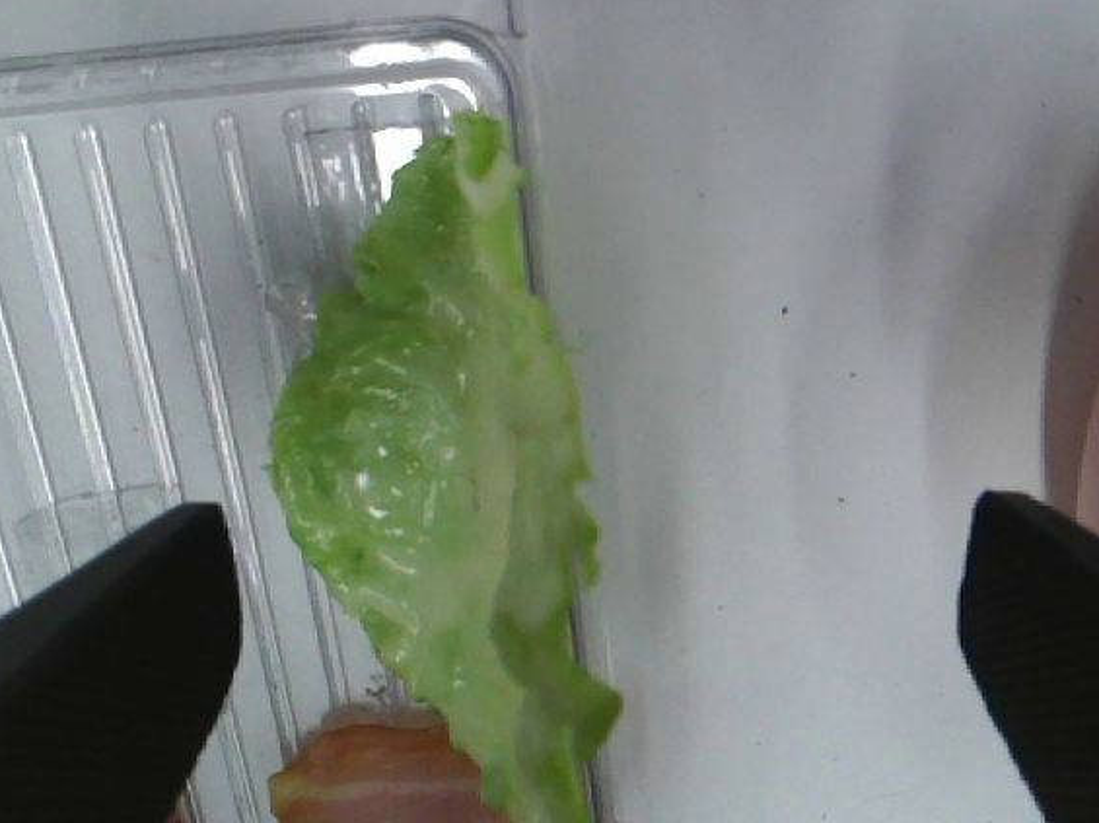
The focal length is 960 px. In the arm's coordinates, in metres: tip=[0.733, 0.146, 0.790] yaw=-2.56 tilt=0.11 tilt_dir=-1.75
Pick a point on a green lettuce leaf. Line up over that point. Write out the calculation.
Green lettuce leaf: at (432, 467)
Spot straight below the gripper: (572, 414)
Gap right in the image ≈ -0.024 m
Gap up in the image ≈ -0.006 m
Image right, in the arm's axes = (cos(yaw), sin(yaw)) = (cos(-2.56), sin(-2.56)) = (-0.836, -0.549)
Image up, in the arm's axes = (-sin(yaw), cos(yaw)) = (0.549, -0.836)
Move = gap right · image right + gap up · image up = -0.024 · (-0.836, -0.549) + (-0.006) · (0.549, -0.836) = (0.017, 0.018) m
Target = tip + move = (0.733, 0.146) + (0.017, 0.018) = (0.750, 0.164) m
Length of the move = √(0.017² + 0.018²) = 0.025 m
Already lined up (within 0.02 m)? 0.025 ≥ 0.02, so no
